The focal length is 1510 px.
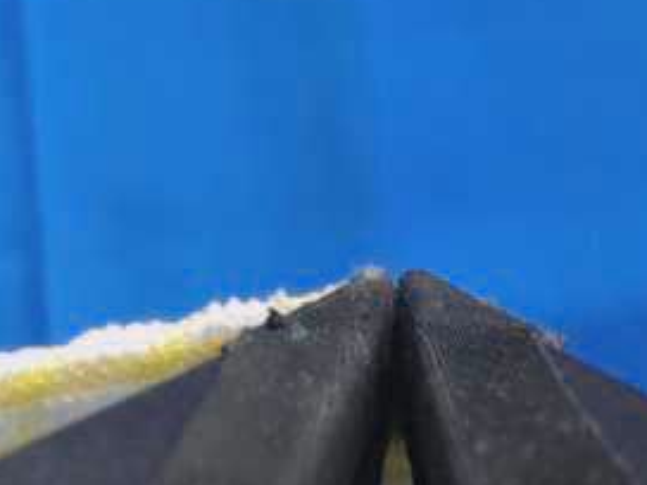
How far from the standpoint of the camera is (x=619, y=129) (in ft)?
1.180

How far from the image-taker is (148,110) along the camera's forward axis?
36.4cm

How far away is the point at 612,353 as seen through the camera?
331mm

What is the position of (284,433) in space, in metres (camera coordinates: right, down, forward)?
(-0.003, 0.014, 0.109)

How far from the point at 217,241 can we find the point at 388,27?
7.2cm

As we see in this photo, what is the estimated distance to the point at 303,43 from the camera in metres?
0.373

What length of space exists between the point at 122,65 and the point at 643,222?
5.14 inches

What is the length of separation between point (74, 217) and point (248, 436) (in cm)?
24.8

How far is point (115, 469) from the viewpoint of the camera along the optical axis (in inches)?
3.97

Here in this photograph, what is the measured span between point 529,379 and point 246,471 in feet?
0.098

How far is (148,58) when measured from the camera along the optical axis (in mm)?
372

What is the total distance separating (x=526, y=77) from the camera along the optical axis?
36.7cm

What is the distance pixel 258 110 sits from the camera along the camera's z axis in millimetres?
364

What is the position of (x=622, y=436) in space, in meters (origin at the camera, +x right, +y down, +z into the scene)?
(0.021, 0.014, 0.106)

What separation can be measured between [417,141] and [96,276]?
81mm

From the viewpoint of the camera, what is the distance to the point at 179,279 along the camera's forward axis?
342 mm

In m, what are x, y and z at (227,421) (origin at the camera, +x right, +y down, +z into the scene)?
(-0.007, 0.013, 0.111)

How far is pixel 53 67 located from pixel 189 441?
276 mm
